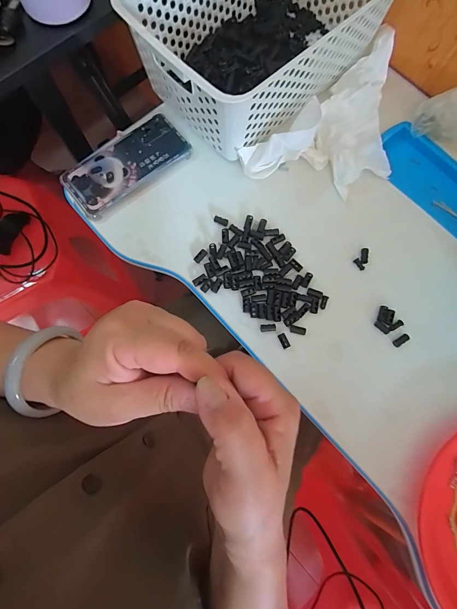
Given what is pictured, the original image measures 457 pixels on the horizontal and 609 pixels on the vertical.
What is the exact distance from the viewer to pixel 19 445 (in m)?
0.205

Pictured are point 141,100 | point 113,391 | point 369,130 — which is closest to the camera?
point 113,391

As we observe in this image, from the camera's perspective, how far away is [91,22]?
0.344 meters

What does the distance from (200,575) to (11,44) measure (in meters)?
0.550

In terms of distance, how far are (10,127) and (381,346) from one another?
842mm

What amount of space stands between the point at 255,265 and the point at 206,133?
187 mm

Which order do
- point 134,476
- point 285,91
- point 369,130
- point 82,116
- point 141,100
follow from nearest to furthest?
point 134,476 < point 285,91 < point 369,130 < point 141,100 < point 82,116

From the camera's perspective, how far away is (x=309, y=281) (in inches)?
14.88

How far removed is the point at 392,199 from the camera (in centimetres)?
41.0

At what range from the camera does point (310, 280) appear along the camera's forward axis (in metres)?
0.378

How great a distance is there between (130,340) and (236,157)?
0.336 m

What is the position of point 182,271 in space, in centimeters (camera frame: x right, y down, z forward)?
(-5.8, -4.2, 38.5)

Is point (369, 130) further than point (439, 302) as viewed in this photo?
Yes

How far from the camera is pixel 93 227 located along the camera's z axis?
15.58 inches

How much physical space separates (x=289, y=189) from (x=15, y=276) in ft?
1.642

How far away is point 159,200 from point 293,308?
228 mm

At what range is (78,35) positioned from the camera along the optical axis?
13.68 inches

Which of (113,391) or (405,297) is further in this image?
(405,297)

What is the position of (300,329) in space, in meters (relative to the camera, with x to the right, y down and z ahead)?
(0.086, 0.030, 0.363)

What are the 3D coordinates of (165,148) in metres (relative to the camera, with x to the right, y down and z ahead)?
(-0.085, -0.211, 0.411)

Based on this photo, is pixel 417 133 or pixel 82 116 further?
pixel 82 116

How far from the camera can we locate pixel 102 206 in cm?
39.0

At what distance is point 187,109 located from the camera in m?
0.385
